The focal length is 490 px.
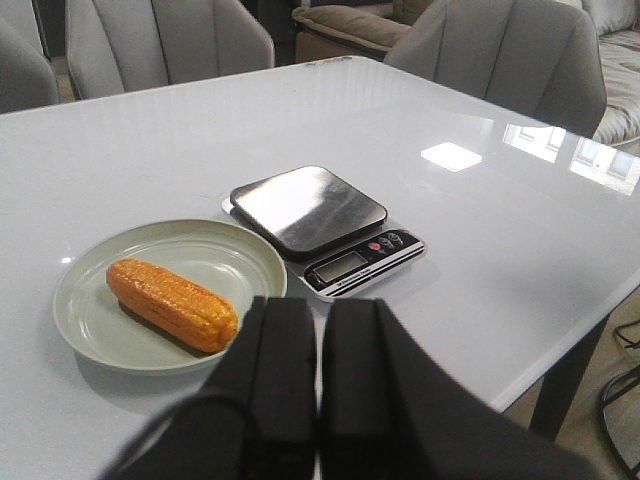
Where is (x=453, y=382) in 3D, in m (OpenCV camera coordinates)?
(0.021, 0.026, 0.078)

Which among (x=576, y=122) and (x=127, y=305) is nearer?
(x=127, y=305)

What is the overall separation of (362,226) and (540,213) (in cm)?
26.8

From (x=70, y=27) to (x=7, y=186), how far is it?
1.868 ft

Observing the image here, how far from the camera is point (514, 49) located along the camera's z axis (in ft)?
3.654

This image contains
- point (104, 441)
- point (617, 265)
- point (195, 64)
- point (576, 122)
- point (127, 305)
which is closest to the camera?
point (104, 441)

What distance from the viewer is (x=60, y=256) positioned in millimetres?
510

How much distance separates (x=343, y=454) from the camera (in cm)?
7.5

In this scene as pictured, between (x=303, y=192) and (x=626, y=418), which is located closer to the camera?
(x=303, y=192)

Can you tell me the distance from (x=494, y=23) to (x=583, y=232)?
680 millimetres

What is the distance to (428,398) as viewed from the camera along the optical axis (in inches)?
2.88

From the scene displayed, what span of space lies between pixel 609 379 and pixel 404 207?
120.0cm

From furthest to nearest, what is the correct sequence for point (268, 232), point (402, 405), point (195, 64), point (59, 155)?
point (195, 64), point (59, 155), point (268, 232), point (402, 405)

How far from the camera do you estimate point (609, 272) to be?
54.5 centimetres

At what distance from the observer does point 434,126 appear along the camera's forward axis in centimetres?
85.9

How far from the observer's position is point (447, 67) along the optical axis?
118.6 cm

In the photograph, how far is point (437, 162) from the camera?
0.741 meters

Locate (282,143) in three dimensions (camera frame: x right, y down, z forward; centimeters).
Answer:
(-6.0, -11.6, 76.7)

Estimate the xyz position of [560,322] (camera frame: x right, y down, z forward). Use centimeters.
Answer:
(23.0, 10.1, 47.4)

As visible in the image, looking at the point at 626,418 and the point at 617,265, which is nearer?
the point at 617,265

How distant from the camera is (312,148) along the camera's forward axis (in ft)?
2.490

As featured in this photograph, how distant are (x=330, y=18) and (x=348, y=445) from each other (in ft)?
6.557

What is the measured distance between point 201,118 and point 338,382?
799mm
